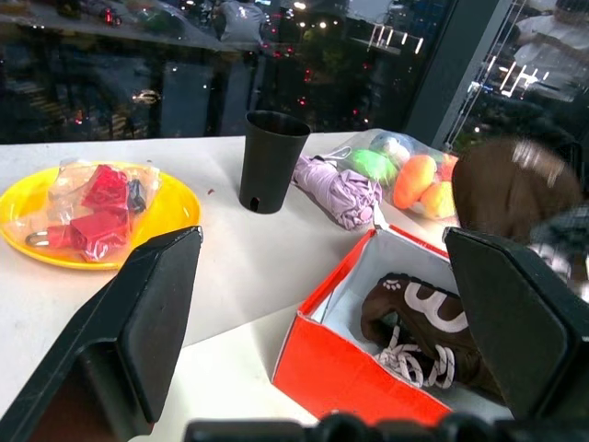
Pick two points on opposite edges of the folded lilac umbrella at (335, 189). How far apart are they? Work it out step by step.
Real span ≈ 5.9 cm
Endpoints: (325, 210), (346, 169)
Apparent span = √((346 − 325)² + (210 − 169)²) = 46 px
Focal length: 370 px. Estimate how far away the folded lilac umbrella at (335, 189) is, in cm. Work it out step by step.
Depth = focal length × real span / apparent span = 370 × 5.9 / 46 = 47.5 cm
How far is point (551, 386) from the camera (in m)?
0.064
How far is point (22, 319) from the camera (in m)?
0.265
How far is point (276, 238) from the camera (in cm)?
42.1
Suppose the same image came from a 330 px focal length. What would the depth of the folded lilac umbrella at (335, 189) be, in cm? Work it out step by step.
Depth = focal length × real span / apparent span = 330 × 5.9 / 46 = 42.3 cm
